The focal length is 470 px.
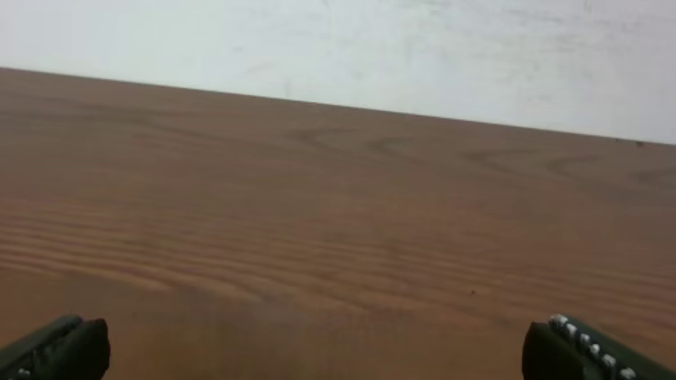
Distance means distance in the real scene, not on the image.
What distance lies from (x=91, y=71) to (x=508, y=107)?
0.54m

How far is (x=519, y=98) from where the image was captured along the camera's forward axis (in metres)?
0.60

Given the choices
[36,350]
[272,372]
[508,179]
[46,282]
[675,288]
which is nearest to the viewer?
[36,350]

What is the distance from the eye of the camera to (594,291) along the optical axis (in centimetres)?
37.0

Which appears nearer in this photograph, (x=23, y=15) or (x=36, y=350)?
(x=36, y=350)

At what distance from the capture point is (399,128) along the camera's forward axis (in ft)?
1.89

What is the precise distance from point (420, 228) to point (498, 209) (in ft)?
0.30

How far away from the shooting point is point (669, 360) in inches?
12.67

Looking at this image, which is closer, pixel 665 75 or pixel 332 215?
pixel 332 215

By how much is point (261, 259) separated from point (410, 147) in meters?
0.26

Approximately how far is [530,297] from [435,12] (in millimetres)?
343

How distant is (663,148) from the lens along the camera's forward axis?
62.0 centimetres

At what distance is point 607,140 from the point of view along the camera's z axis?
2.036 feet

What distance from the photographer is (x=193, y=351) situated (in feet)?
0.91

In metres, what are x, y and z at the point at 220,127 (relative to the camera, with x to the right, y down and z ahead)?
(-0.133, -0.071, 0.524)

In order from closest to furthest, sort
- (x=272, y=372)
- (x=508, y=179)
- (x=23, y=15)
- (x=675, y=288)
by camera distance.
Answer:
(x=272, y=372)
(x=675, y=288)
(x=508, y=179)
(x=23, y=15)

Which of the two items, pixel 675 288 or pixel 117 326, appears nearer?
pixel 117 326

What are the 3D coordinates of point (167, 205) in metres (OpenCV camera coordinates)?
(-0.145, 0.013, 0.393)

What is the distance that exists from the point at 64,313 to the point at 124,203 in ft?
0.39

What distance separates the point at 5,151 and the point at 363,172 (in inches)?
13.64

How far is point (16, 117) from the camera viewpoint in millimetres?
486

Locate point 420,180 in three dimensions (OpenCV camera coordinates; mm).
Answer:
(83, -10, 478)

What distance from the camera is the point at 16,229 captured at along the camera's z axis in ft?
1.13
